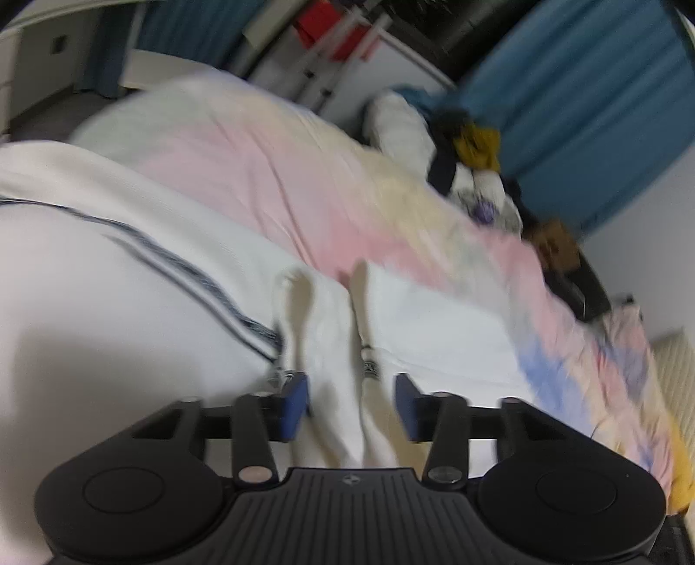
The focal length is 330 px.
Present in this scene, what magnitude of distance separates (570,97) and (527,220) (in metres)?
0.868

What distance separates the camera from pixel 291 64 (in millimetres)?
1220

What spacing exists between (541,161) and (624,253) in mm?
899

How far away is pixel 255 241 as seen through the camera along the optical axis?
9.19 inches

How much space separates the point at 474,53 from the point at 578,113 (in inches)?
27.48

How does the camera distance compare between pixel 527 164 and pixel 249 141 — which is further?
pixel 527 164

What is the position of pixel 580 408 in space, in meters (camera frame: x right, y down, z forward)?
(0.584, 0.269, 0.665)

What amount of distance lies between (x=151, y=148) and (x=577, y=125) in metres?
2.088

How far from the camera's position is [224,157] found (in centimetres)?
33.1

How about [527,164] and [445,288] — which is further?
[527,164]

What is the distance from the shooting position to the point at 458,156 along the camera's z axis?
3.993ft

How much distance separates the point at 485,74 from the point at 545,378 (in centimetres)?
137.2

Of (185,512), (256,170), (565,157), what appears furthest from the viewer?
(565,157)

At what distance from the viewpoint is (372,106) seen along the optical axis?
117.2cm

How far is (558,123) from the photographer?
1.390m

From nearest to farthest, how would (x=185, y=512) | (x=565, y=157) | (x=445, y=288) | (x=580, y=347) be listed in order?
(x=185, y=512), (x=445, y=288), (x=580, y=347), (x=565, y=157)

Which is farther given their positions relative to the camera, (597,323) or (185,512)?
(597,323)

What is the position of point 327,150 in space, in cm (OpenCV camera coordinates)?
(-4.1, -24.0, 47.1)

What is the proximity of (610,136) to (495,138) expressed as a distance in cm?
97.9

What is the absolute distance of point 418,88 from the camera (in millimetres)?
1274

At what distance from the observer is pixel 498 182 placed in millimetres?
1203

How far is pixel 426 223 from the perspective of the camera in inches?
22.75

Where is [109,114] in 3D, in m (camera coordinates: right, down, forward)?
(-0.301, -0.233, 0.266)
